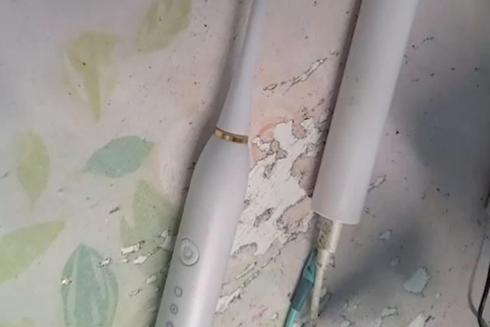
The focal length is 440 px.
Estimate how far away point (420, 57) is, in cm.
24.1
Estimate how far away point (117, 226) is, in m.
0.183
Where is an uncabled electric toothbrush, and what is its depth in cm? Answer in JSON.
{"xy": [220, 176], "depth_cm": 17.8}
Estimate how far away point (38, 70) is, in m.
0.155
